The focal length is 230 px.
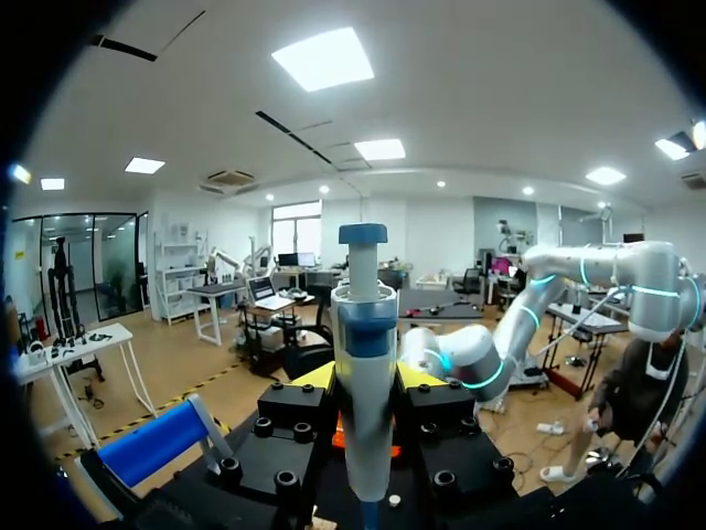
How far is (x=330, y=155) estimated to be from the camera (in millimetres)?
3029

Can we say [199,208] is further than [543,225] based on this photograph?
No

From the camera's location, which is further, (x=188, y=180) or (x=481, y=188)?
(x=481, y=188)

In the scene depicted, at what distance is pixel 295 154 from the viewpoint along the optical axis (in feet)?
9.45

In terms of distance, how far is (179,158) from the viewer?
214.9 centimetres

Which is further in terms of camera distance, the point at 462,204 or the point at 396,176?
the point at 462,204

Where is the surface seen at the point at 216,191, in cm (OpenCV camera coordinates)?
(-292.3, -167.6, 373.9)

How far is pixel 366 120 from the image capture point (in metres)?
2.09

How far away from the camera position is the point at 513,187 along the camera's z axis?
11.945 ft

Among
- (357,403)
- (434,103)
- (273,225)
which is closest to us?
(357,403)

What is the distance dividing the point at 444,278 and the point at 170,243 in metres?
5.09

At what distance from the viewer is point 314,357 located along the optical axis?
4.572ft

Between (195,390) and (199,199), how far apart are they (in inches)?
162.56

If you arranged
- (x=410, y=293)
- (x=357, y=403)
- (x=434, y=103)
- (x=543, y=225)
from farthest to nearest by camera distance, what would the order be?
(x=543, y=225), (x=410, y=293), (x=434, y=103), (x=357, y=403)

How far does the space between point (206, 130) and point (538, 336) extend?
5285mm

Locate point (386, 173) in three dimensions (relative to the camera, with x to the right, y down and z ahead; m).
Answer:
(0.366, -1.722, 3.668)

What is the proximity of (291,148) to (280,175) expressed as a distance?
3.843 feet

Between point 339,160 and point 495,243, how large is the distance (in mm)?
3800

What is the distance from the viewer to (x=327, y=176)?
12.481 ft

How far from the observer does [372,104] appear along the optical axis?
1.77 metres

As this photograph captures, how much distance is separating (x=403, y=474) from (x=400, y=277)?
3.26m

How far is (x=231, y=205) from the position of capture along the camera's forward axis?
490.9 centimetres

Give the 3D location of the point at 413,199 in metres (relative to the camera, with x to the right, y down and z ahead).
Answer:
(1.095, -1.751, 5.054)
